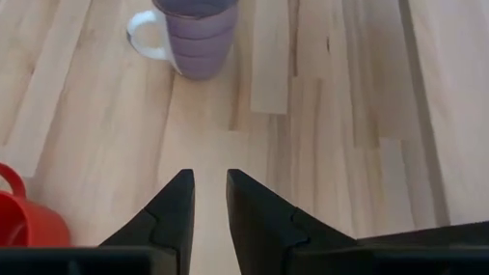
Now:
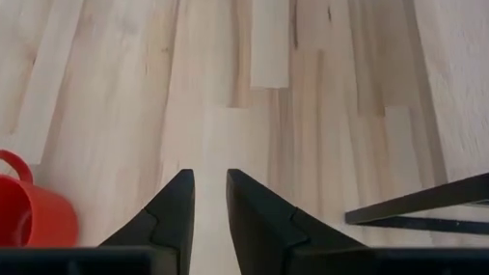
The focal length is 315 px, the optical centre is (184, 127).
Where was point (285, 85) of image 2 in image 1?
[284, 111]
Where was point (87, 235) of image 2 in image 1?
hidden
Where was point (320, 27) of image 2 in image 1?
[319, 57]
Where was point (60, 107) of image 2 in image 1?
[57, 120]
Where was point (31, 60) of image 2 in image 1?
[30, 70]
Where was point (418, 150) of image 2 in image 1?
[409, 182]
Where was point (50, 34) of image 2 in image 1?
[51, 45]
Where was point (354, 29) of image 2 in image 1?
[351, 61]
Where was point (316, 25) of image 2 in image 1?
[315, 54]
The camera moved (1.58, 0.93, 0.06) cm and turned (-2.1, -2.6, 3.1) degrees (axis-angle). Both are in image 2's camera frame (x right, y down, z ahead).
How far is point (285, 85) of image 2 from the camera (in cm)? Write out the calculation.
Same point in image 1: (284, 111)
Lens distortion: small
Corrected for the turn = (284, 111) rotated by (2.1, 2.6, -3.1) degrees = (299, 93)
Disparity in x = 299 − 285 = 14 px
Pixels from centre = 299 − 184 = 115 px
Depth = (focal length × move right − pixels from centre × move ahead) ÷ disparity = (315 × 1.58 − 115 × 0.06) ÷ 14 = (497.7 − 6.9) ÷ 14 = 490.8 ÷ 14 = 35.1 cm
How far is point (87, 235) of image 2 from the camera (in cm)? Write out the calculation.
Same point in image 1: hidden, so can't triangulate
Depth by eye ≈ 32.2 cm
